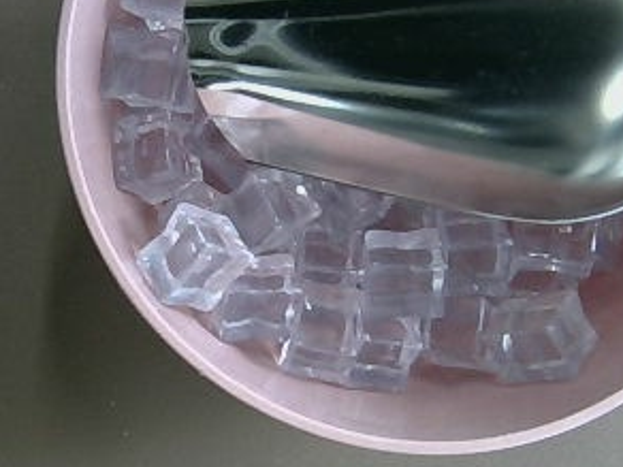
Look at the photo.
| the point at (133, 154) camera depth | 293 millimetres |
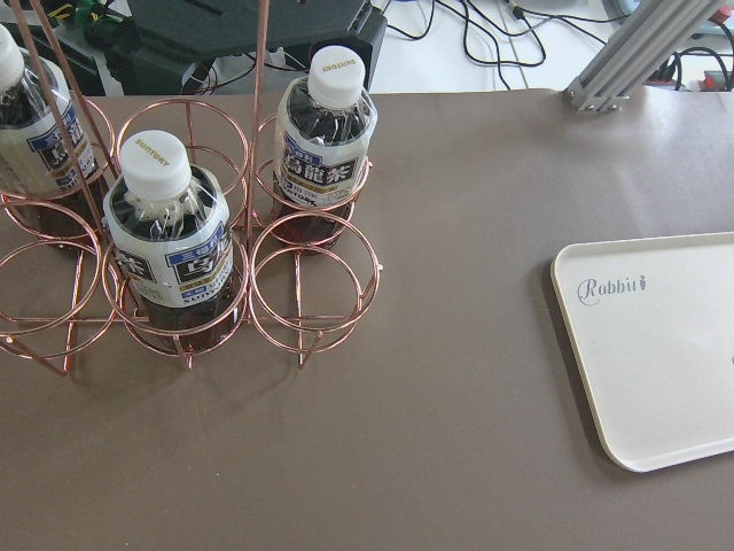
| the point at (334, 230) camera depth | 433 millimetres |
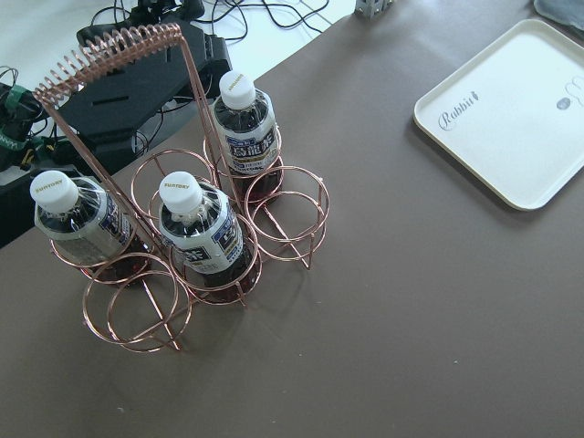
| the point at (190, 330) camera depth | 495 millimetres |
